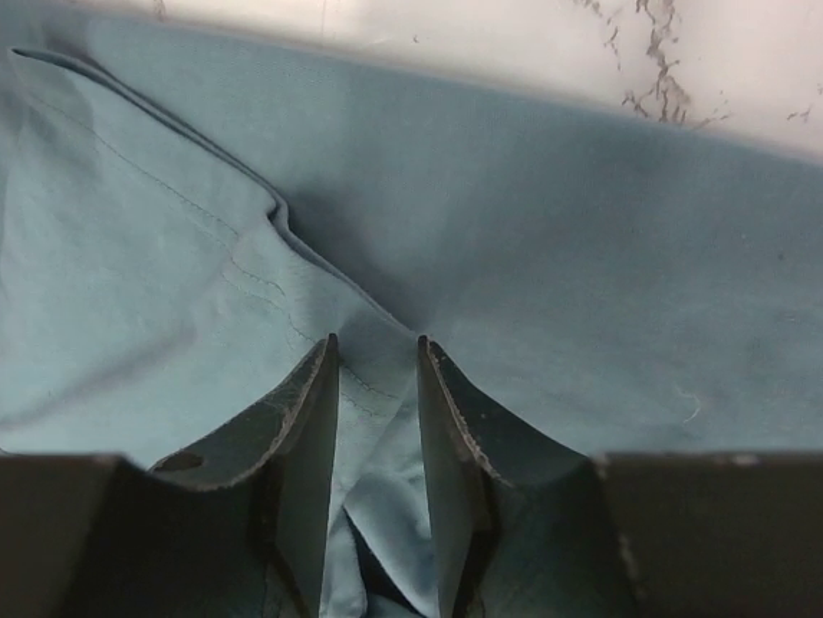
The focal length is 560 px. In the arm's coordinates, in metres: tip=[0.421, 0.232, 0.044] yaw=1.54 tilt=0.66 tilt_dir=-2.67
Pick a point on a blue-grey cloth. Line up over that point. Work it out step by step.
Blue-grey cloth: pixel (211, 201)
Spot straight below the gripper: (398, 328)
Error right in the picture ~ -0.063 m
Error up in the picture ~ 0.034 m
Picture right, in the arm's axes = (cos(yaw), sin(yaw)) = (cos(1.54), sin(1.54)) = (0.031, 1.000)
Picture up, in the arm's axes = (-sin(yaw), cos(yaw)) = (-1.000, 0.031)
Move = error right * picture right + error up * picture up = -0.063 * (0.031, 1.000) + 0.034 * (-1.000, 0.031) = (-0.036, -0.062) m
Goal = tip + move = (0.421, 0.232) + (-0.036, -0.062) = (0.385, 0.170) m
Distance to move = sqrt((-0.036)**2 + (-0.062)**2) = 0.072 m
Lined up to begin with (within 0.02 m)? 0.072 >= 0.02, so no
